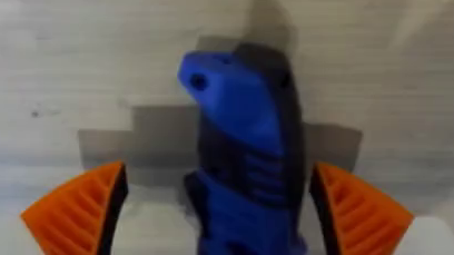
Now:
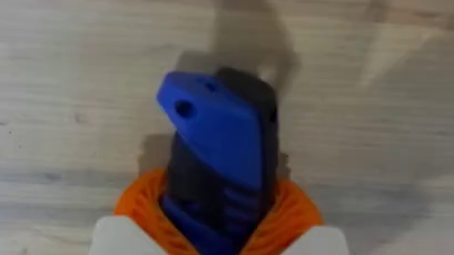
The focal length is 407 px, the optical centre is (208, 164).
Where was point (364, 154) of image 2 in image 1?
[393, 122]
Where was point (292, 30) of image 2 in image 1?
[312, 5]
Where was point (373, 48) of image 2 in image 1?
[393, 16]
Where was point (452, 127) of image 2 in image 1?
out of view
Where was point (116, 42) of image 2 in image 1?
[152, 31]
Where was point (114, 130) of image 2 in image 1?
[154, 113]
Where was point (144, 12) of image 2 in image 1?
[175, 1]
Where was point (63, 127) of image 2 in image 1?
[110, 113]
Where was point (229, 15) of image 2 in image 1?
out of view
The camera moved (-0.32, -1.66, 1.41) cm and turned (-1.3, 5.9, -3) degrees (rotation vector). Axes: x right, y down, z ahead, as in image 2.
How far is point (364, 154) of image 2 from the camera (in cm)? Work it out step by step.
Match in image 1: (393, 122)
Lens distortion: small
With the camera's turn undone = (393, 122) rotated by (1.3, -5.9, 3) degrees = (347, 123)
Shift in y = 123 - 154 = -31 px
Pixels from centre = 123 - 164 = -41 px
Depth = (focal length * move down - pixels from centre * move ahead) / shift = (407 * (-1.66) - (-41) * 1.41) / (-31) = (-675.62 - (-57.81)) / (-31) = -617.81 / (-31) = 19.9 cm
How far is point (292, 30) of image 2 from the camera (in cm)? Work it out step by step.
Match in image 1: (312, 5)
Lens distortion: small
With the camera's turn undone = (312, 5) rotated by (1.3, -5.9, 3) degrees = (277, 2)
Shift in y = 2 - 30 = -28 px
Pixels from centre = 2 - 164 = -162 px
Depth = (focal length * move down - pixels from centre * move ahead) / shift = (407 * (-1.66) - (-162) * 1.41) / (-28) = (-675.62 - (-228.42)) / (-28) = -447.2 / (-28) = 16.0 cm
